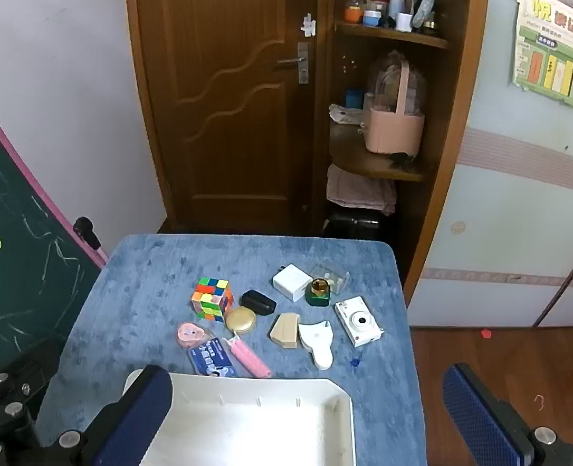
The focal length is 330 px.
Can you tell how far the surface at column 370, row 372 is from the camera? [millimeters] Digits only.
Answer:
458
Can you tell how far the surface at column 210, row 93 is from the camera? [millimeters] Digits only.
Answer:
1345
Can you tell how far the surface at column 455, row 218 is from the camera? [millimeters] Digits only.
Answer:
887
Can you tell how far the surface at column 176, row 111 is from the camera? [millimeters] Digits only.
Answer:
1410
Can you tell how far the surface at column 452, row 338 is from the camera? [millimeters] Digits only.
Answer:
1189
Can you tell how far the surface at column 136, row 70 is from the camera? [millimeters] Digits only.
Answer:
1255
